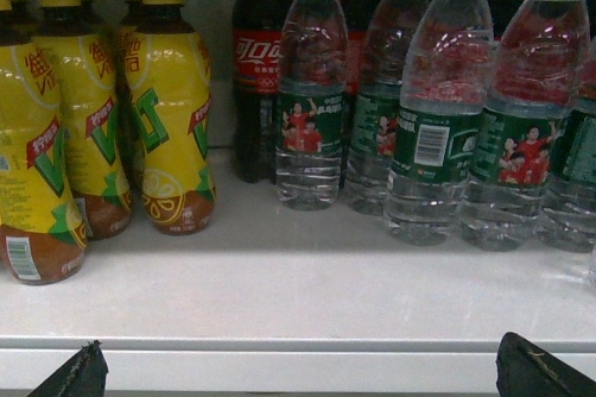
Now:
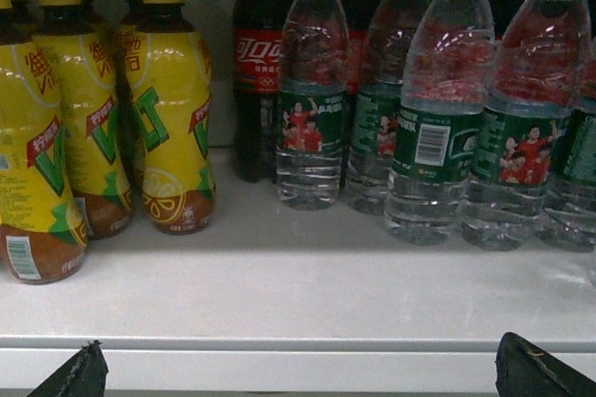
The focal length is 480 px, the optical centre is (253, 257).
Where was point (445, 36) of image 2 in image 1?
[444, 36]
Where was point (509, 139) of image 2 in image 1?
[508, 140]
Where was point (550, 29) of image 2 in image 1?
[549, 29]
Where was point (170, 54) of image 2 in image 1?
[169, 55]
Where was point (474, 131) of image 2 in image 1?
[473, 131]
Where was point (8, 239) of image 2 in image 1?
[8, 240]
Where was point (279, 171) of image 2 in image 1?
[279, 172]
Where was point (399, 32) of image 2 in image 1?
[398, 33]
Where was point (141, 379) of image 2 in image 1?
[141, 380]
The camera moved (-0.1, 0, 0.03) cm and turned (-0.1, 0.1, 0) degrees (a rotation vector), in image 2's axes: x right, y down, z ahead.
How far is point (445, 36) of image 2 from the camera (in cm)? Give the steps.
In image 1: (444, 36)
Lens distortion: small
With the camera's turn undone = (444, 36) rotated by (0.1, -0.1, 0) degrees = (443, 35)
Parallax in x = 443 − 445 = -2 px, too small to triangulate
Estimated depth ≈ 35.0 cm
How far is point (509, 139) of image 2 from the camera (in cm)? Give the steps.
In image 1: (508, 140)
Lens distortion: small
With the camera's turn undone = (508, 140) rotated by (0.1, -0.1, 0) degrees = (507, 139)
Parallax in x = 507 − 509 = -2 px, too small to triangulate
Estimated depth ≈ 36.9 cm
